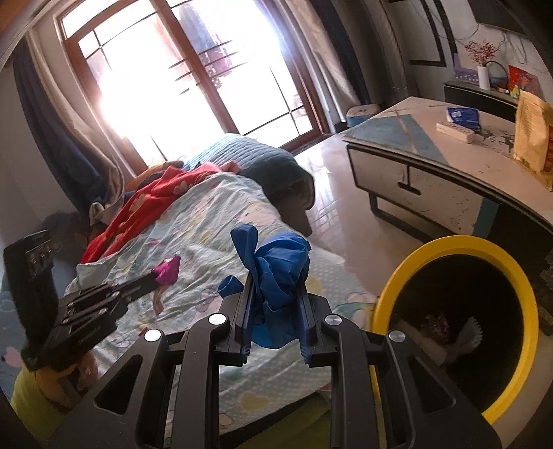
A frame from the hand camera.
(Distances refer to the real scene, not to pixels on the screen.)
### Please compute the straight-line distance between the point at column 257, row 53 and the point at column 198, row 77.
Roughly 56.9 cm.

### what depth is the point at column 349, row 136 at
Roughly 77.6 cm.

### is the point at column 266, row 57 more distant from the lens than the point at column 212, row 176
Yes.

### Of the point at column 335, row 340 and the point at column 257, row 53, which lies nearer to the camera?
The point at column 335, row 340.

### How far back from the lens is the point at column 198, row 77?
Roughly 128.2 cm.

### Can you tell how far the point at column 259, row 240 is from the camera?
Roughly 31.4 cm.

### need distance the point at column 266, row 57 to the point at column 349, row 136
Roughly 135.8 cm.

